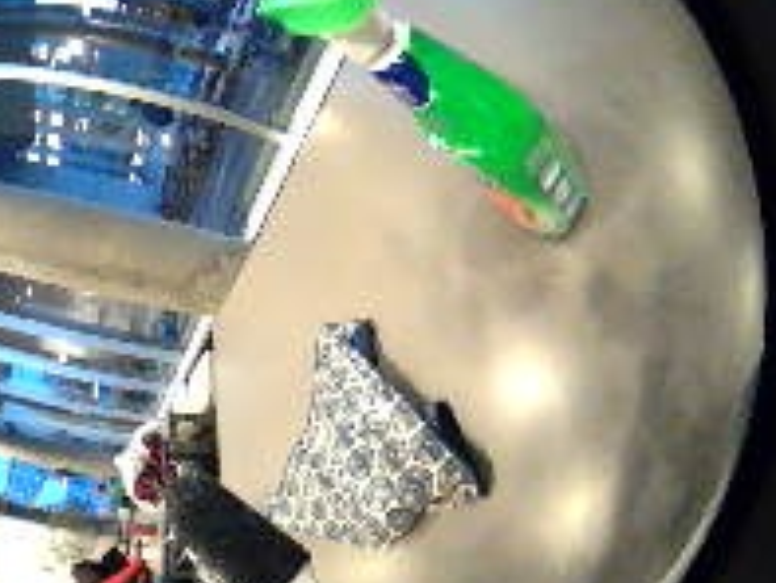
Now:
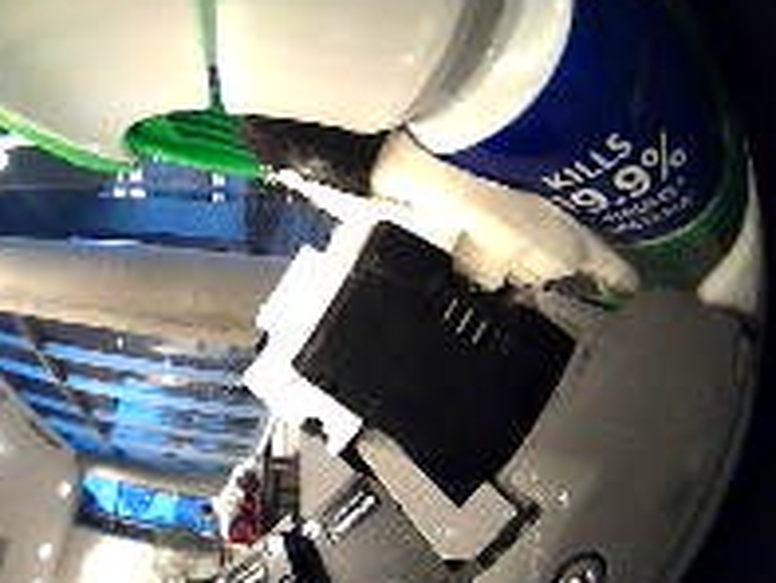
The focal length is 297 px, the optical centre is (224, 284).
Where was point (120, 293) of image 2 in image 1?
[38, 237]
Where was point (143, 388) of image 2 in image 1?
[40, 354]
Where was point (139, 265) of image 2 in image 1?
[61, 210]
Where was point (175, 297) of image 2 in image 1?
[93, 247]
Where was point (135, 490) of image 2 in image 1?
[25, 470]
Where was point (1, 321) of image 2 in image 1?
out of view
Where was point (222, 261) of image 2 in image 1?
[141, 218]
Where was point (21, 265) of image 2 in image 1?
out of view
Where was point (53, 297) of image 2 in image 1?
out of view
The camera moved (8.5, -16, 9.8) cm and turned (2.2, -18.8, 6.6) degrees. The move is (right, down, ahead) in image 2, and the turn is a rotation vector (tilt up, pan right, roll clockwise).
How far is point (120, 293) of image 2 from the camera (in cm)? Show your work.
Match in image 1: (38, 237)
Lens distortion: too large to triangulate
Estimated depth ≈ 172.0 cm
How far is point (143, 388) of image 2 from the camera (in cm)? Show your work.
Match in image 1: (40, 354)
Lens distortion: too large to triangulate
Estimated depth ≈ 411.8 cm
